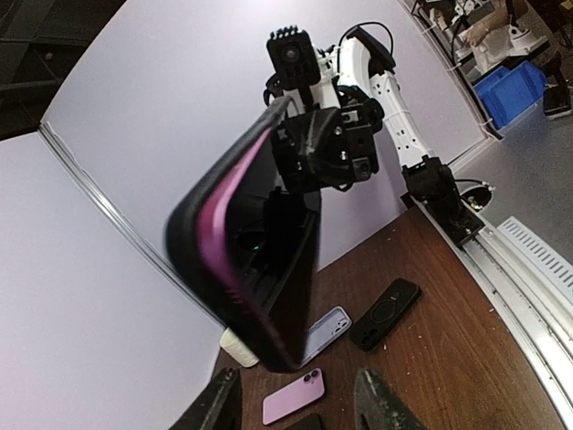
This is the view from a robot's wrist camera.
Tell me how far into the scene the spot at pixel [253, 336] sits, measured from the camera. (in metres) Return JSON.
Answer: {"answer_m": 0.087}
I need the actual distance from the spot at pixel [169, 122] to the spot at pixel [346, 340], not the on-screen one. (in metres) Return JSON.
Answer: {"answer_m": 0.693}
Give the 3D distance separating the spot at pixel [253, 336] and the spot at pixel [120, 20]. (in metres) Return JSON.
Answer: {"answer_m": 0.938}
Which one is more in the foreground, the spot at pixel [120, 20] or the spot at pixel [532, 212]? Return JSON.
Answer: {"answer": "spot at pixel [532, 212]"}
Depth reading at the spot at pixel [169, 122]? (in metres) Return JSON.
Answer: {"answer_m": 0.775}
